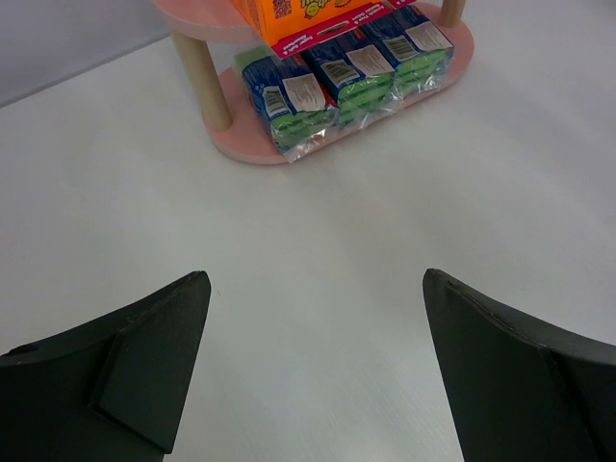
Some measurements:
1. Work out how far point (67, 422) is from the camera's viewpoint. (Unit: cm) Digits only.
6.7
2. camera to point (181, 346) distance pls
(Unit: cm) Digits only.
12.0
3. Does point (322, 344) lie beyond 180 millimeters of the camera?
Yes
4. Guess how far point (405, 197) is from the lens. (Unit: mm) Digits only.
441
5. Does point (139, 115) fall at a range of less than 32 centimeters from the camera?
No
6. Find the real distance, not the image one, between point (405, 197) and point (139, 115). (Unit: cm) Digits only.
38.0
